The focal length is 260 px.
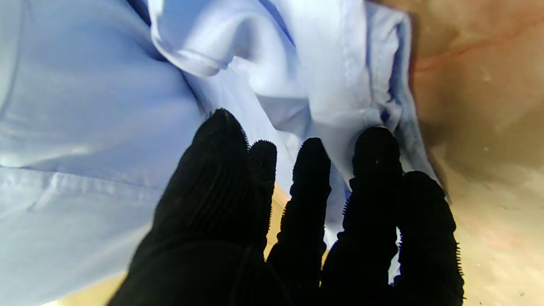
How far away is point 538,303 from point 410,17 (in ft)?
0.500

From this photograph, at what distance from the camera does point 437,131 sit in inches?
4.03

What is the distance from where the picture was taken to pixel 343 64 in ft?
0.312

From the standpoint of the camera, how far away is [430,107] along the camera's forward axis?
0.098 m

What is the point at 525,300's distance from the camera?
0.132 meters

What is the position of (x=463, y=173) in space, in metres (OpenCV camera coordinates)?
(0.078, 0.008, 0.107)

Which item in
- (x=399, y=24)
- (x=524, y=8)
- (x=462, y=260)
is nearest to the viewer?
(x=524, y=8)

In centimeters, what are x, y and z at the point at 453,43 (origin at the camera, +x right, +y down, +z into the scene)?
(5.4, -3.3, 7.7)

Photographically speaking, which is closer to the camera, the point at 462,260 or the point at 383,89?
the point at 383,89

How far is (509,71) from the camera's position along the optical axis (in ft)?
0.234

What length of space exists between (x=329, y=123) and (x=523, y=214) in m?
0.082

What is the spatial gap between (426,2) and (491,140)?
52 millimetres

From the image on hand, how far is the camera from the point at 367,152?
10.3 centimetres

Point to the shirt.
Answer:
[103,117]

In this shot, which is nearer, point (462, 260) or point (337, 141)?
point (337, 141)

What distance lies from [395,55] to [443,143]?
0.041 m

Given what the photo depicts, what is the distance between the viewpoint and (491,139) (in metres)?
0.089

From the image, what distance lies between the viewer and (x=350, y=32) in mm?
88
